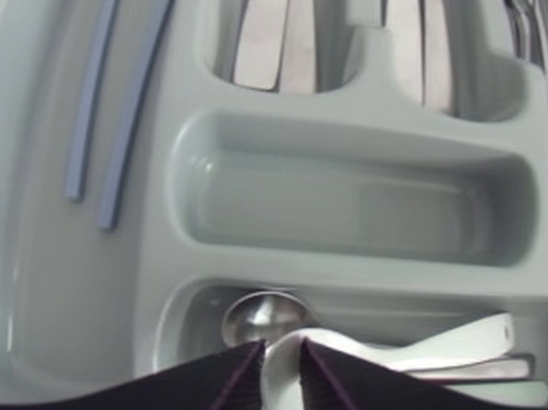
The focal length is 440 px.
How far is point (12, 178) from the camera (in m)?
0.152
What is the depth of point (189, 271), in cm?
12.8
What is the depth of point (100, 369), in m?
0.158
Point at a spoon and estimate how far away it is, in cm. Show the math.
Pixel: (268, 321)
Endpoints: (222, 334), (300, 302)
Apparent size = sqrt((300 - 222)**2 + (334 - 302)**2) = 84 px
Physical size ~ 2.8 cm
Depth = focal length * physical size / apparent size = 440 * 2.8 / 84 = 14.7 cm
